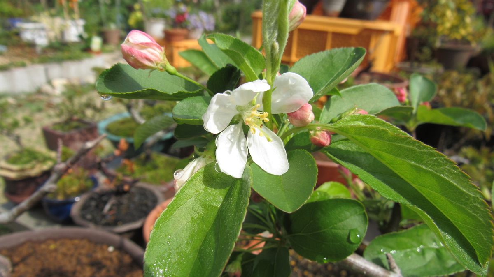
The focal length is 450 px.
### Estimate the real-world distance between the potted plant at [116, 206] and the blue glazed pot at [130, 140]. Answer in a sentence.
Measured point to point, the potted plant at [116, 206] and the blue glazed pot at [130, 140] are 10.5 in apart.

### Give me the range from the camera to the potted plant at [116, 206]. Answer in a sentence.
The potted plant at [116, 206] lies at roughly 35.2 in from the camera.

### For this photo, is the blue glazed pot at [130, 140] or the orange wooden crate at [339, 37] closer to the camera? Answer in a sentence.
Out of the blue glazed pot at [130, 140] and the orange wooden crate at [339, 37], closest to the camera is the blue glazed pot.

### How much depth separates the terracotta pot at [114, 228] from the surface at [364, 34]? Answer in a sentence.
The extra depth of the surface at [364, 34] over the terracotta pot at [114, 228] is 18.9 in.

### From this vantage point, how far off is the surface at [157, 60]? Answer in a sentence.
In camera coordinates, the surface at [157, 60] has a depth of 15.6 in.

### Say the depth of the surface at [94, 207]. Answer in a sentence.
From the viewpoint of this photo, the surface at [94, 207] is 35.5 in away.

